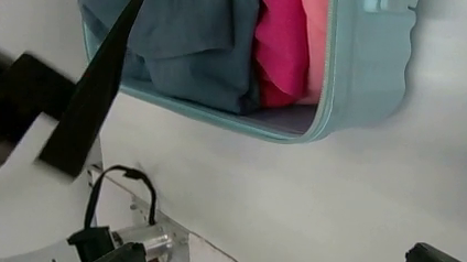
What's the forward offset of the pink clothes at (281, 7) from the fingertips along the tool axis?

That'd be 22.2 centimeters.

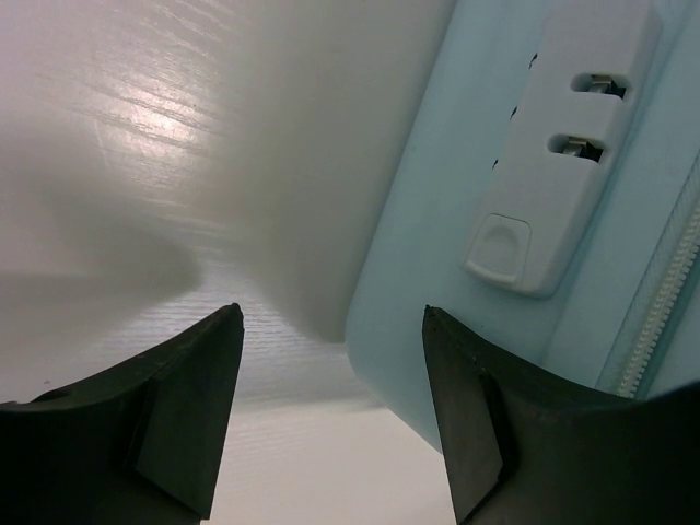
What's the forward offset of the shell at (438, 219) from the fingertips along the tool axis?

That'd be 3.4 centimeters.

